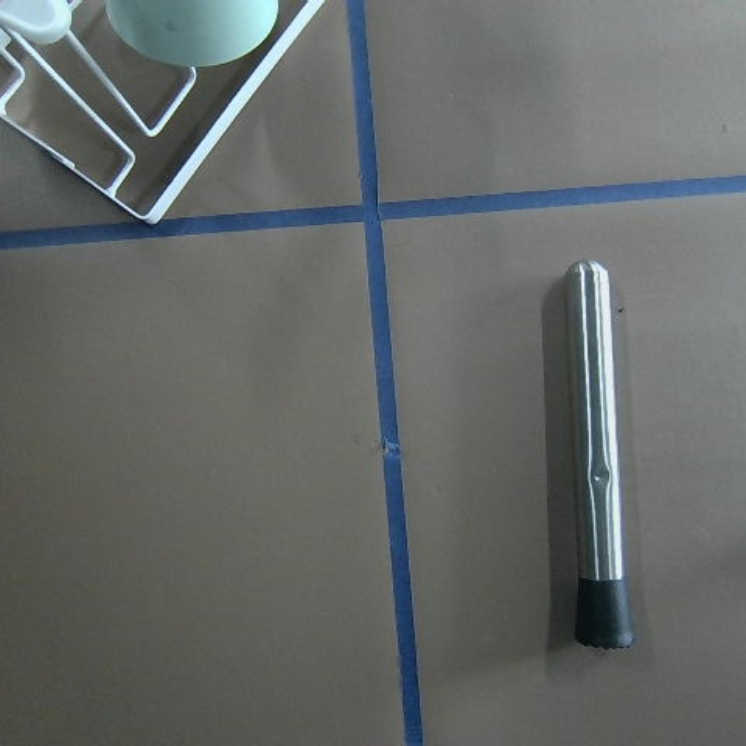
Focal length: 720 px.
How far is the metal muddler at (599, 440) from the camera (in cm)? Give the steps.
True size: about 20.5 cm
Opposite edges: (595, 263), (604, 646)
Apparent size = sqrt((604 - 595)^2 + (646 - 263)^2) = 383 px
Depth = focal length * true size / apparent size = 720 * 20.5 / 383 = 38.5 cm
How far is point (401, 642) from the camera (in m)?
0.403
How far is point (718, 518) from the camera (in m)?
0.409
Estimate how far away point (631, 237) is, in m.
0.412
